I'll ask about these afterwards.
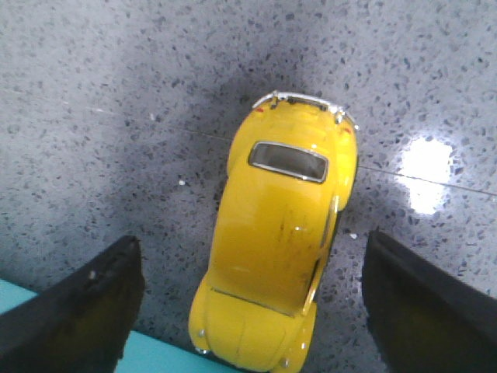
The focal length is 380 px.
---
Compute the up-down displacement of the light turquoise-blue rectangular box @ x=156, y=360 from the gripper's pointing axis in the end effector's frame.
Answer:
0.055 meters down
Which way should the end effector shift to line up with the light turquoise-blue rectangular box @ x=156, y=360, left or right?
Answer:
left
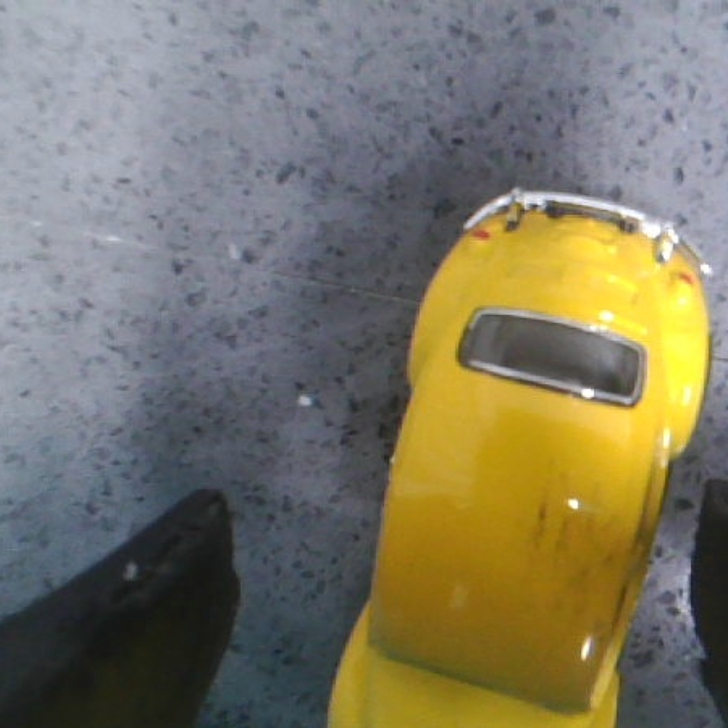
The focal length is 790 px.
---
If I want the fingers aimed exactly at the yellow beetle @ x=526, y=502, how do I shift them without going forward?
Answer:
0.010 meters to the right, 0.017 meters up
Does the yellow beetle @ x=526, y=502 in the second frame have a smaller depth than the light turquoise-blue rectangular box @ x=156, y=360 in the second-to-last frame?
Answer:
yep
